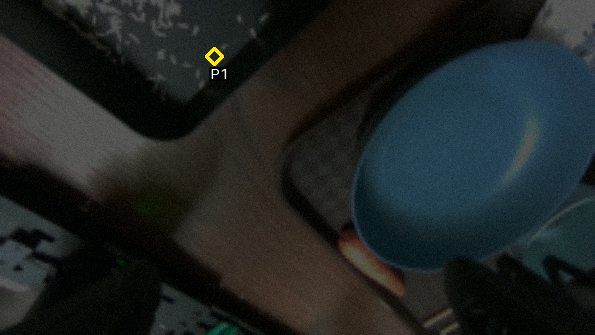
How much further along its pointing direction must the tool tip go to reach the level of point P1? 13.8 cm
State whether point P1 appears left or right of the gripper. left
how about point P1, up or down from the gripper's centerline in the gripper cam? up
